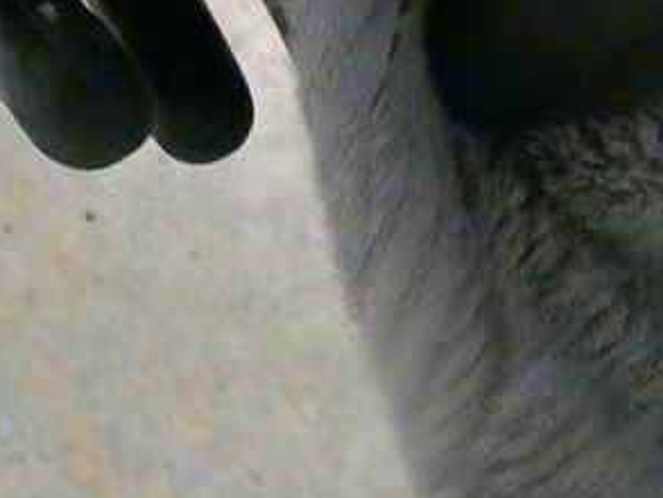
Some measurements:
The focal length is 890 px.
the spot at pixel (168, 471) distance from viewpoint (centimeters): 56
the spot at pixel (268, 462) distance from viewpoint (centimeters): 55
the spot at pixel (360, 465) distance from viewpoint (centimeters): 54
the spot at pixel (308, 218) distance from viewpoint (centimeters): 61
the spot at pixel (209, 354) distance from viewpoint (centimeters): 58
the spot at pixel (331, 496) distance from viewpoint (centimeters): 54
